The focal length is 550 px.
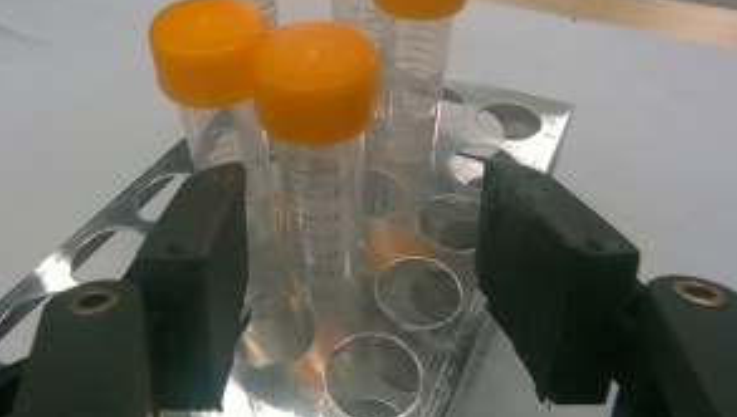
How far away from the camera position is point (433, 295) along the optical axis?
0.405 ft

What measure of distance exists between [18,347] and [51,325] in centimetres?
6.2

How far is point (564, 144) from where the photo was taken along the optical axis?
278 mm

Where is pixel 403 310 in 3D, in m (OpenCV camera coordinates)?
(0.007, 0.022, 0.120)

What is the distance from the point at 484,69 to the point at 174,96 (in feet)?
0.848

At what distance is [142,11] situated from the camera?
385mm

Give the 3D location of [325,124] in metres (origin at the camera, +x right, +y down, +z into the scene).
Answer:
(-0.007, -0.013, 0.086)

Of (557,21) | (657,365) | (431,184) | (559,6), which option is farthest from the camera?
(559,6)

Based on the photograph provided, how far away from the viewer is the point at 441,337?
0.381 ft

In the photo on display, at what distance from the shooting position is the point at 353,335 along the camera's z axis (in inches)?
4.53

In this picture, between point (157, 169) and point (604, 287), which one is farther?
point (157, 169)

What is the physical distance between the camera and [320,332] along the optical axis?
0.115 m

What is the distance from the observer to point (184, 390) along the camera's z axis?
0.078 m

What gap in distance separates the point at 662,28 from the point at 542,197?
375mm

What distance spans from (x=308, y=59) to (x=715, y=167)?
0.811 ft

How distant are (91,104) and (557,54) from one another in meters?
0.276

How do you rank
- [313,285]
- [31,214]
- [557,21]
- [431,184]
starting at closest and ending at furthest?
[313,285]
[431,184]
[31,214]
[557,21]

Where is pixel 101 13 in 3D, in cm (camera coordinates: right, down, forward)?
(-19.5, -14.2, 38.3)

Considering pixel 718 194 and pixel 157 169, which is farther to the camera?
pixel 718 194

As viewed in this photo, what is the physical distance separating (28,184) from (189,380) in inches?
9.03

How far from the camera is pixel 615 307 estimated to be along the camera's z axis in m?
0.077

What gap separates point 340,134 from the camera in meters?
0.088

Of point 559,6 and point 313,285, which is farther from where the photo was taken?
point 559,6
